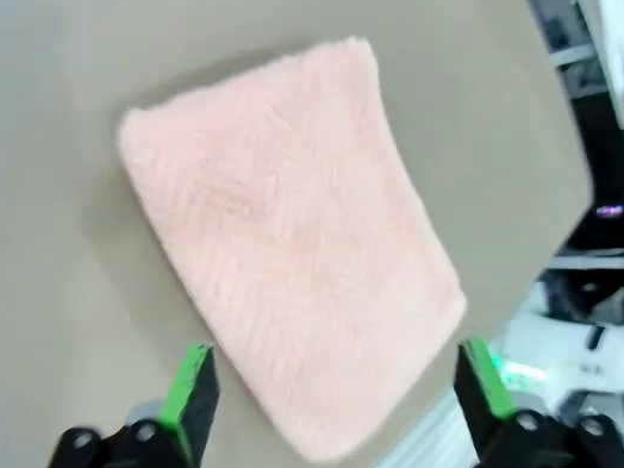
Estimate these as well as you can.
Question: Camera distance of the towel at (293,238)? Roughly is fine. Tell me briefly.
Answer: Around 271 millimetres.

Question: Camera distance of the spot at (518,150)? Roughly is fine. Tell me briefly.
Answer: Around 530 millimetres.

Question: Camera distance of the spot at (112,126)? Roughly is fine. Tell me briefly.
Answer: Around 262 millimetres.

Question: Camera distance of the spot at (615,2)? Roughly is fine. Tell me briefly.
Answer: Around 1256 millimetres.

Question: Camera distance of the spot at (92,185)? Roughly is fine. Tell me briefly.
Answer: Around 253 millimetres.

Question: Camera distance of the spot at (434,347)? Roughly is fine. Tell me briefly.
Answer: Around 322 millimetres.

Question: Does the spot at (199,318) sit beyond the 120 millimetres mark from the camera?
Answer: yes

